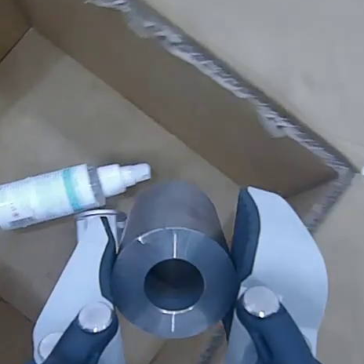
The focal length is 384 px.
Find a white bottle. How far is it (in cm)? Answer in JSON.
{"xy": [67, 189], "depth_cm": 31.6}
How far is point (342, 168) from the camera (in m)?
0.211
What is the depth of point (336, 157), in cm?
21.0
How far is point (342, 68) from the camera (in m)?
0.203
